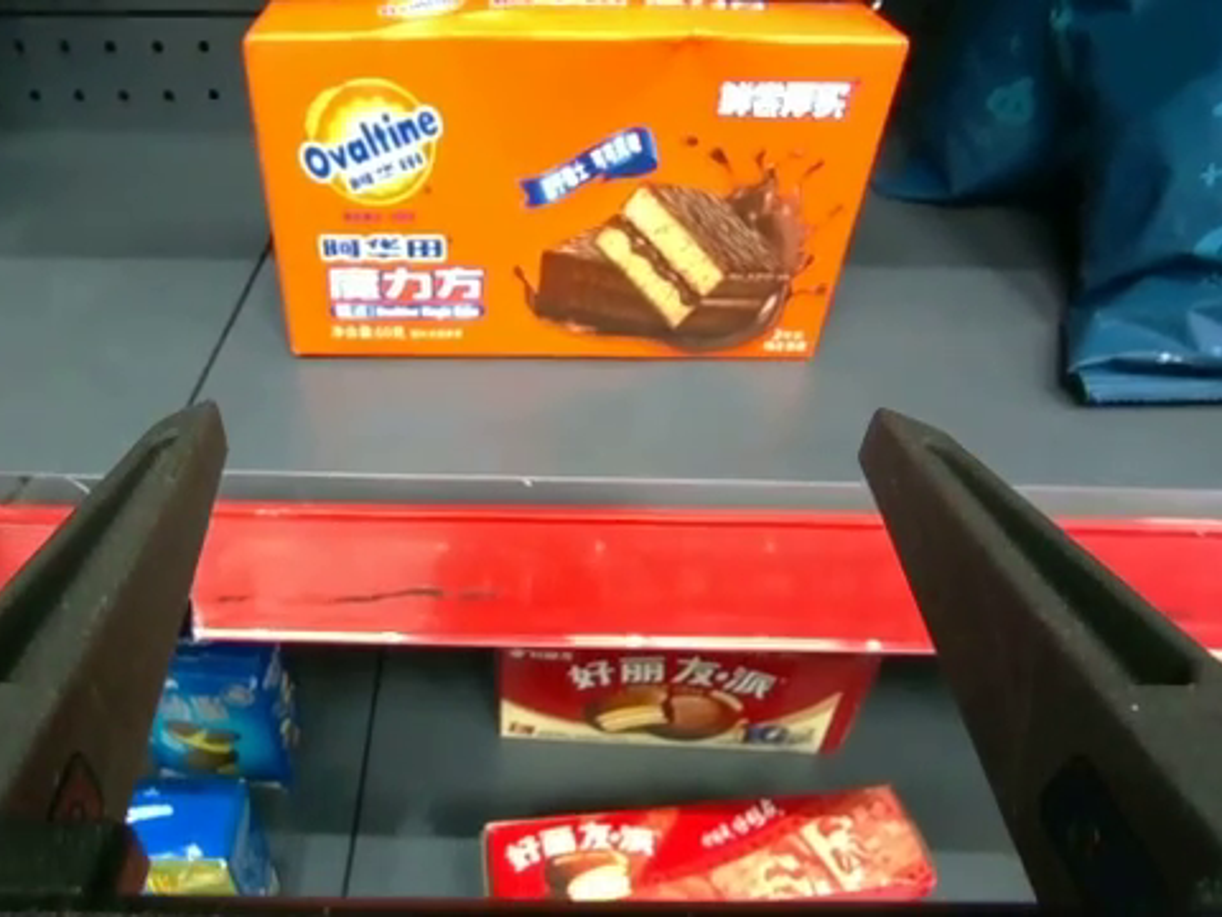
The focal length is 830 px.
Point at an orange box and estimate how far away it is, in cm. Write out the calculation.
Pixel: (563, 169)
Edges: (265, 175), (865, 180)
Span in pixels = sqrt((865 - 265)**2 + (180 - 175)**2) = 600 px
True span ~ 18.4 cm
Distance = focal length * true span / span in pixels = 830 * 18.4 / 600 = 25.5 cm
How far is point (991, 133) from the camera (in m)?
0.374
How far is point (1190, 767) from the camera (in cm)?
6.7
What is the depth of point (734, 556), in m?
0.239
